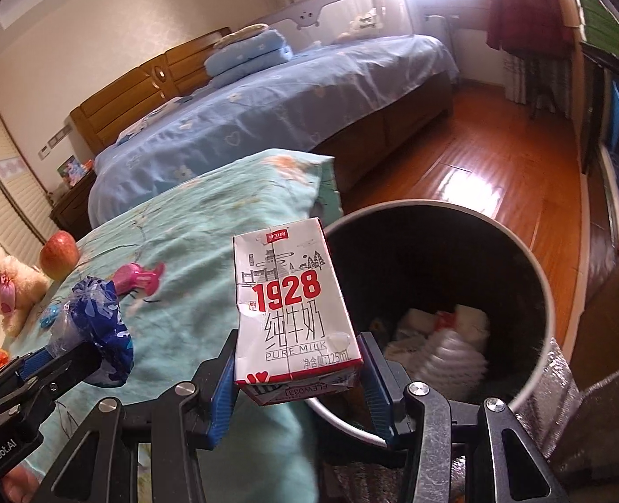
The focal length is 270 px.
| the surface at x=462, y=172 camera range | 98 cm. |
| closer to viewer the surface at x=372, y=385 vs the small milk carton | The surface at x=372, y=385. |
| the surface at x=199, y=376 distance from lens | 8 cm. |
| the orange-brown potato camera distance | No orange-brown potato in this image. |
